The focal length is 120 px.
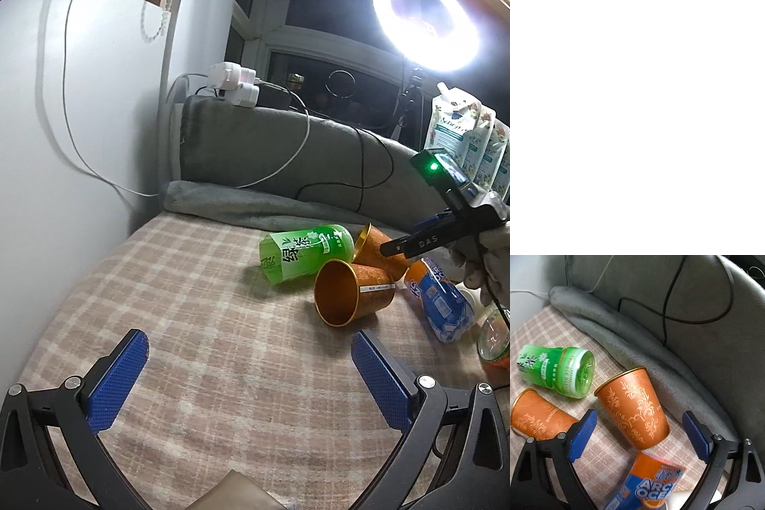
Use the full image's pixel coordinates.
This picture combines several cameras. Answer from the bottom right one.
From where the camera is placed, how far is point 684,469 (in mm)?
101

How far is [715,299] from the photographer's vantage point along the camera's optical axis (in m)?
0.07

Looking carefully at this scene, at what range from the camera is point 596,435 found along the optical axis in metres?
0.15

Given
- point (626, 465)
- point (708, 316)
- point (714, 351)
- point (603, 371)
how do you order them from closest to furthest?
point (708, 316), point (714, 351), point (626, 465), point (603, 371)

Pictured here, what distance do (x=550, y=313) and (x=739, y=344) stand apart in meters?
0.38

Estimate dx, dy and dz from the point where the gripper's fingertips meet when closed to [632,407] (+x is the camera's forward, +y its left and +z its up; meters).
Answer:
(-0.014, 0.007, 0.009)

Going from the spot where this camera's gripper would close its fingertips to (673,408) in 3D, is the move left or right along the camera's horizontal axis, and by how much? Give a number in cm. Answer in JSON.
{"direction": "right", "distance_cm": 4.8}

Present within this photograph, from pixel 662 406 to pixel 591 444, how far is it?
120 mm

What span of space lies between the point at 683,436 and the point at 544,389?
0.783 ft

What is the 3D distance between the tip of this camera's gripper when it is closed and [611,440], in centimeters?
6.6

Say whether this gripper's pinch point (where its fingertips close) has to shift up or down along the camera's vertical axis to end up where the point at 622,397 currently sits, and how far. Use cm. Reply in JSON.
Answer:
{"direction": "up", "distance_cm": 1.8}

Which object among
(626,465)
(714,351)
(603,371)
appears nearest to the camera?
(714,351)

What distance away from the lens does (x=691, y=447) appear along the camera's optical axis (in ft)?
0.55

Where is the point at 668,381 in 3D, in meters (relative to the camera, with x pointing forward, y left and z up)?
(0.152, -0.040, 0.001)

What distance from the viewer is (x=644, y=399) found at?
4.72 inches

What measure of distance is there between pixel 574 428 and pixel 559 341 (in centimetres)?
18.7

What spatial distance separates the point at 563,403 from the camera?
154 mm

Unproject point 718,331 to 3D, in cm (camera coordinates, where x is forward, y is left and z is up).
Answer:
(9.2, -8.0, 5.0)

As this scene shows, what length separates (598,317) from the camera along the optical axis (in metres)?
0.17

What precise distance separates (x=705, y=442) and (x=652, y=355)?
0.13 metres

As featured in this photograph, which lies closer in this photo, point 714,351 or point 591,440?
point 714,351

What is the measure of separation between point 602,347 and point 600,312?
0.205ft

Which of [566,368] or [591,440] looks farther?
[591,440]

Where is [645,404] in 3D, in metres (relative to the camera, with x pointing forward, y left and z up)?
(0.119, -0.008, -0.022)

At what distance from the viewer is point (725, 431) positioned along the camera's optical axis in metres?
0.13

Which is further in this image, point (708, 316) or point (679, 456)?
point (679, 456)

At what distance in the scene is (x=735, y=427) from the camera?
142 mm
